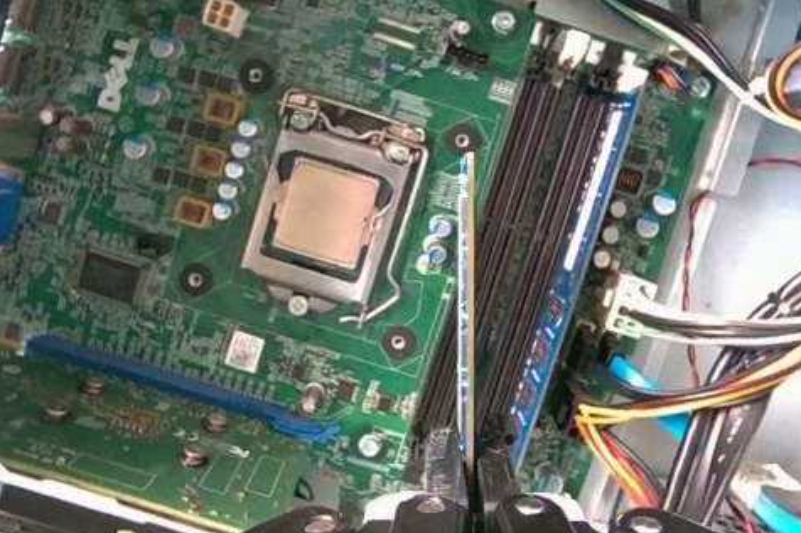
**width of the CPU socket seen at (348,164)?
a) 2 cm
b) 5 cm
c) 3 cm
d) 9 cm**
b) 5 cm

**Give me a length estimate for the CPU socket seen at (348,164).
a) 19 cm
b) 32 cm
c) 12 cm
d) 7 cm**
d) 7 cm

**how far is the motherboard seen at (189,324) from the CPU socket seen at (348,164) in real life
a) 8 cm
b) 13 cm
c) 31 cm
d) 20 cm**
a) 8 cm

